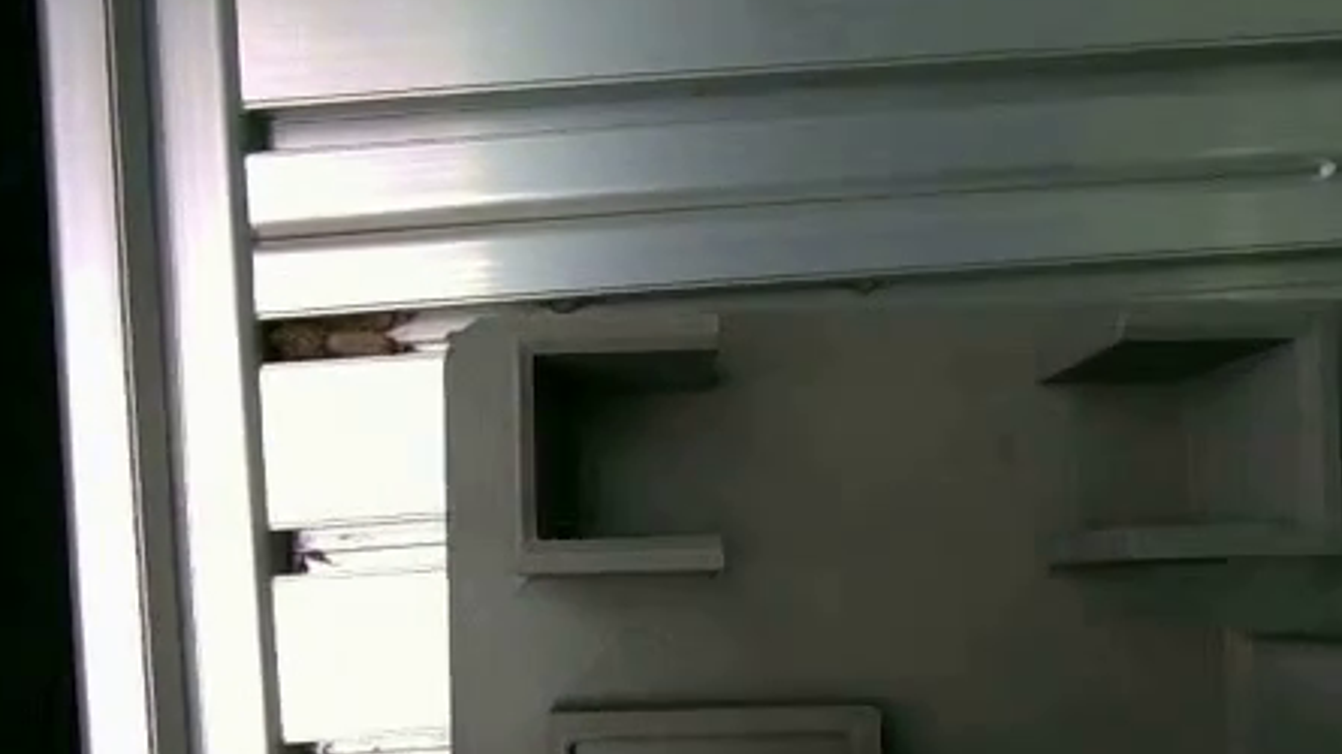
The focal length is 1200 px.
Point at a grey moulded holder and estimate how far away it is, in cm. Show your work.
Position in the image: (1195, 417)
Edge pixels: (1046, 440), (1336, 429)
Size in the image = sqrt((1336 - 1046)^2 + (440 - 429)^2) = 290 px
Actual size ≈ 4.9 cm
Distance = focal length * actual size / size in the image = 1200 * 4.9 / 290 = 20.3 cm
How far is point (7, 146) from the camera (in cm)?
103.2
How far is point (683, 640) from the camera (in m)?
0.217
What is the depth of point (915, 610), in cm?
21.6
